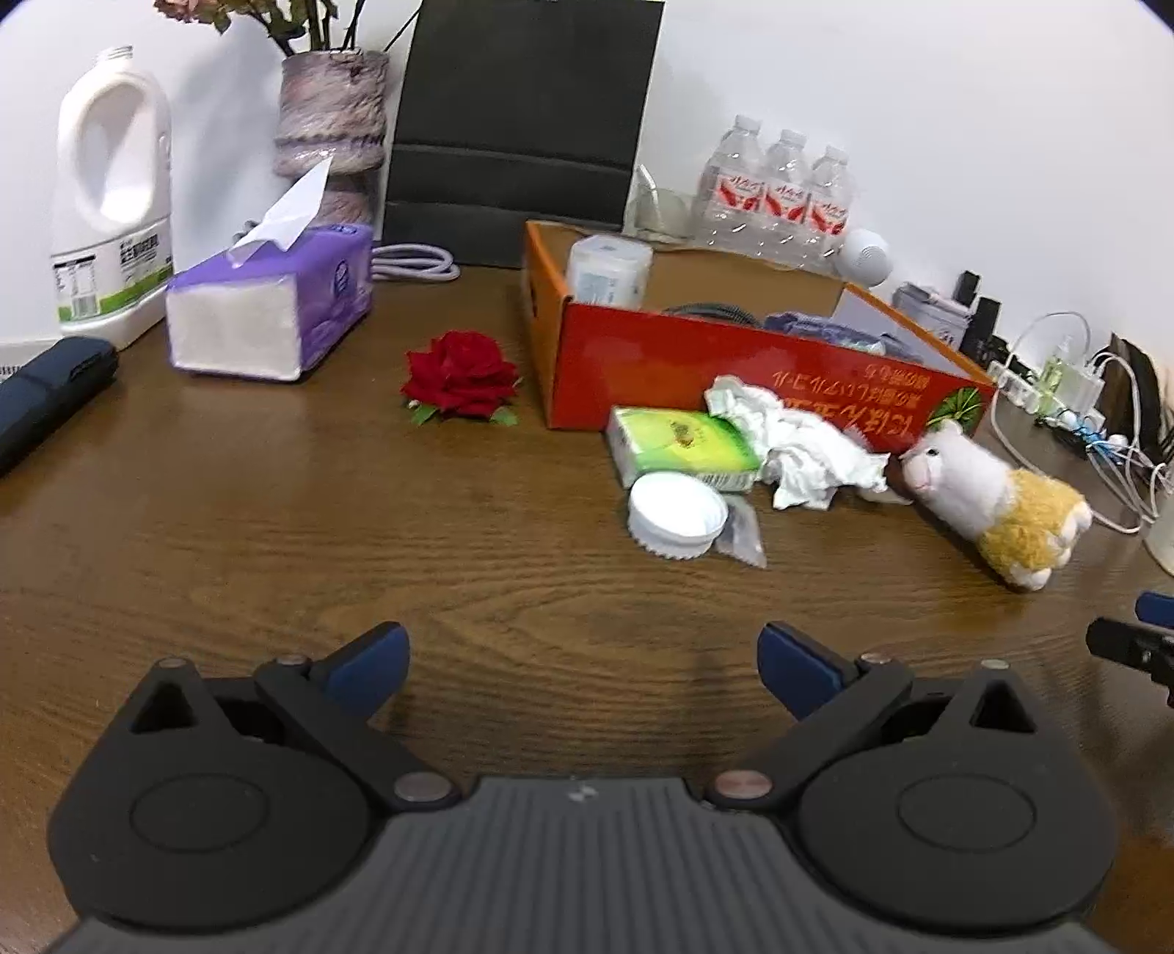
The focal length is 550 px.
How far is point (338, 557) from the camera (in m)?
0.19
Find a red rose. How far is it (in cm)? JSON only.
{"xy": [462, 376], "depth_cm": 26.9}
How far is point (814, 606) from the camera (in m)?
0.21
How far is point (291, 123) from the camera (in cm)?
42.1
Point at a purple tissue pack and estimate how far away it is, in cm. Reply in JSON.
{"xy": [271, 316], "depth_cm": 25.7}
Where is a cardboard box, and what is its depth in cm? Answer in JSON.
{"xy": [596, 359], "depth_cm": 26.0}
